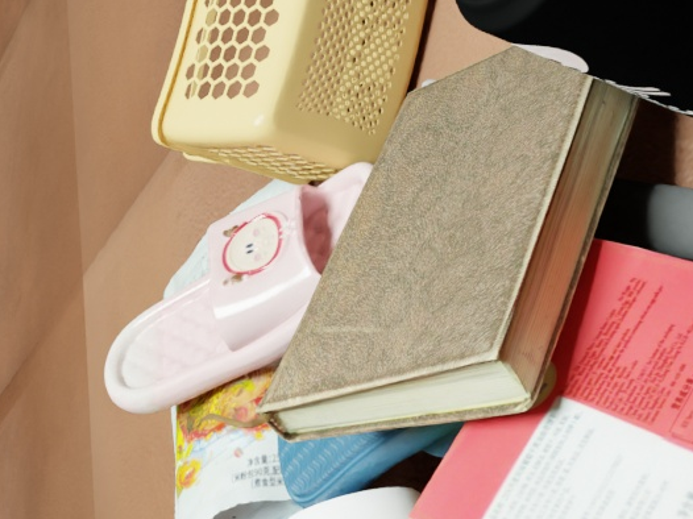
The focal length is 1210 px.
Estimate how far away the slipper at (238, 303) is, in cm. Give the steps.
Edges: (360, 163), (147, 413)
Physical size parallel to the image plane ≈ 19.6 cm
Size in the image = √((360 − 147)² + (413 − 163)²) = 328 px
Distance from the camera = focal length × physical size / size in the image = 1210 × 19.6 / 328 = 72.3 cm
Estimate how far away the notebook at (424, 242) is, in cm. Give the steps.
Edges: (516, 47), (332, 435)
Physical size parallel to the image plane ≈ 19.8 cm
Size in the image = √((516 − 332)² + (435 − 47)²) = 429 px
Distance from the camera = focal length × physical size / size in the image = 1210 × 19.8 / 429 = 55.8 cm
